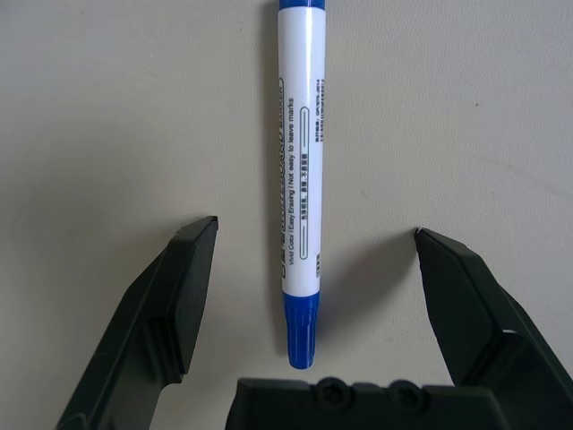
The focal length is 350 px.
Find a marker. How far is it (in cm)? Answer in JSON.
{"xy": [301, 179], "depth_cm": 11.7}
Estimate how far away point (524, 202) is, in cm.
12.7
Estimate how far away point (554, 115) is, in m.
0.117
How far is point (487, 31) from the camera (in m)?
0.111
